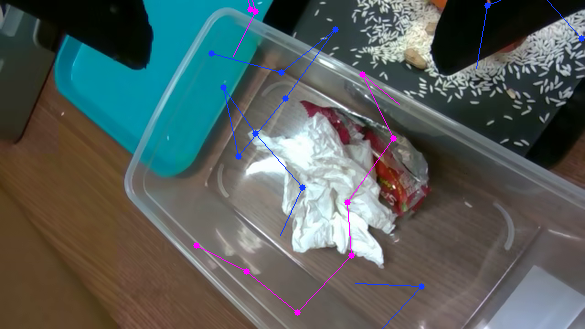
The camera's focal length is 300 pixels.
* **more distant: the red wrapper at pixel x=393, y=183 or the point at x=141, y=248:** The point at x=141, y=248
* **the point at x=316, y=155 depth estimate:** 10.1 inches
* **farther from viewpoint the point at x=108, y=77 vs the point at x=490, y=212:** The point at x=108, y=77
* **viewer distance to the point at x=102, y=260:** 16.4 inches
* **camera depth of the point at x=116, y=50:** 3.1 inches
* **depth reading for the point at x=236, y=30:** 10.3 inches
